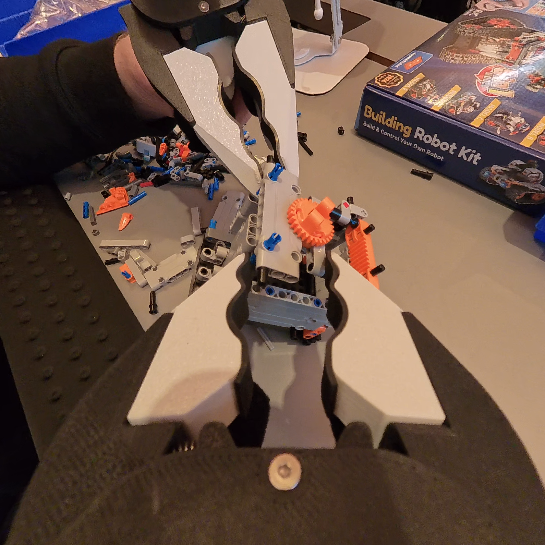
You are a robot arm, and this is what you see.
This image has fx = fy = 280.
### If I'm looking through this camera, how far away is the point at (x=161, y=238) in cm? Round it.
32 cm

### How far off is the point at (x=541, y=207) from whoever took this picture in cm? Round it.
26 cm

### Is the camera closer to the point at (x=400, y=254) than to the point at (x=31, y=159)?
yep

